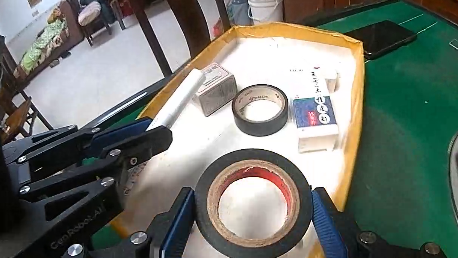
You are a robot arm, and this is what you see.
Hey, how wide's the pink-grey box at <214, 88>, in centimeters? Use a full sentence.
The pink-grey box at <214, 88> has a width of 4.7 cm.

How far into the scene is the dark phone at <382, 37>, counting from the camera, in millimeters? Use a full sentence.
Seen from the camera, the dark phone at <382, 37> lies at a depth of 321 mm.

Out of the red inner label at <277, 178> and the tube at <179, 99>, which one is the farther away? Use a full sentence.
Looking at the red inner label at <277, 178> and the tube at <179, 99>, the one further back is the tube.

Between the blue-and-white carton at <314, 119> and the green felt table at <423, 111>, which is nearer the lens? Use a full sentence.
Of the blue-and-white carton at <314, 119> and the green felt table at <423, 111>, the one nearer the lens is the blue-and-white carton.

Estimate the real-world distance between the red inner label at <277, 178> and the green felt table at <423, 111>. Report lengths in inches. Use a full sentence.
The red inner label at <277, 178> and the green felt table at <423, 111> are 8.7 in apart.

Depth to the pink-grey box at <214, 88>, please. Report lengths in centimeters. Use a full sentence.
The distance from the camera to the pink-grey box at <214, 88> is 23.3 cm.

